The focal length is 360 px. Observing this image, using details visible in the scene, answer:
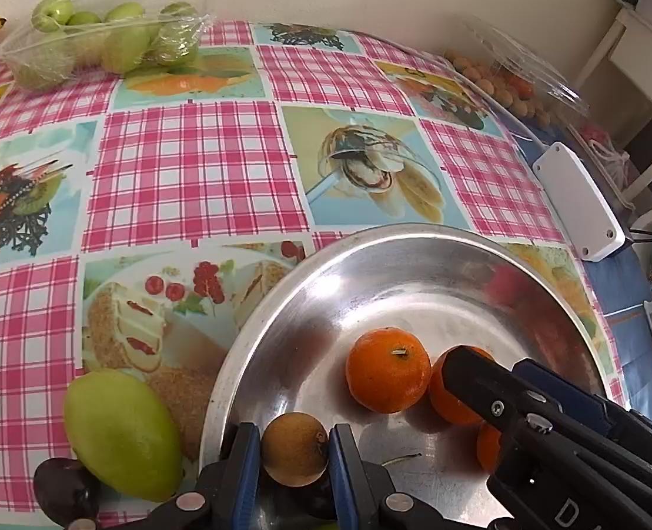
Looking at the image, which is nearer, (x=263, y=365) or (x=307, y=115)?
(x=263, y=365)

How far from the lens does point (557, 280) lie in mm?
246

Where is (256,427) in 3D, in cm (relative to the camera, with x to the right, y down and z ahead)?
(-2.2, 5.2, 10.7)

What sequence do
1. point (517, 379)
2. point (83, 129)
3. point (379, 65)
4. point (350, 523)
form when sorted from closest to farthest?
point (350, 523) < point (517, 379) < point (83, 129) < point (379, 65)

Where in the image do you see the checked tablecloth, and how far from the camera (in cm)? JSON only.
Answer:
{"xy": [178, 160], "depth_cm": 20.1}

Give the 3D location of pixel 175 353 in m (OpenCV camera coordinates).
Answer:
(-0.065, 0.037, 0.143)

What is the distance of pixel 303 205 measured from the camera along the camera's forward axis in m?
0.206

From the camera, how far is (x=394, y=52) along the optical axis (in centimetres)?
37.9

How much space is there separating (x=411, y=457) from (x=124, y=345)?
0.141m

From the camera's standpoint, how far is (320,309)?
0.505ft

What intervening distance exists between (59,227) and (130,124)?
92 mm

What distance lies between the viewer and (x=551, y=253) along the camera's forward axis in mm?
260

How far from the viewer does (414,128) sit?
285 millimetres

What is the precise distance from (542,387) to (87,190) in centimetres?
25.7

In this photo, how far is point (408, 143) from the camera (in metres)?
0.270

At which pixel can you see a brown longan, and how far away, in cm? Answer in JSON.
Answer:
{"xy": [296, 449], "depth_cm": 10.8}

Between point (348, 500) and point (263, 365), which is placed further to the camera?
point (263, 365)

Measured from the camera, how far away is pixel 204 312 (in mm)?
156

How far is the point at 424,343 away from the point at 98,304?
16.2 centimetres
